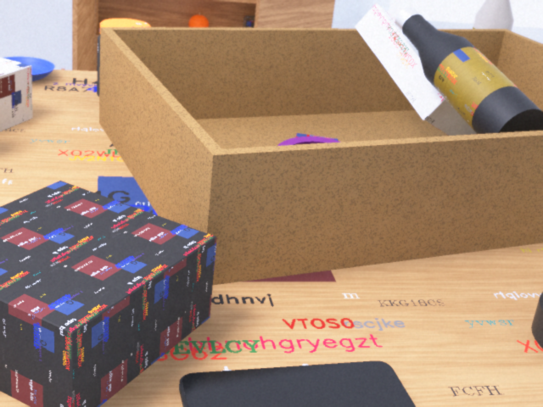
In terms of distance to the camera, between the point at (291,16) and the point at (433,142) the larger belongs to the point at (291,16).
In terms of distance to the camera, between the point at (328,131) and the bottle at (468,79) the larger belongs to the point at (328,131).
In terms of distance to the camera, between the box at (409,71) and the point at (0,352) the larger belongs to the box at (409,71).
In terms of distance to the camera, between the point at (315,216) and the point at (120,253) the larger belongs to the point at (315,216).
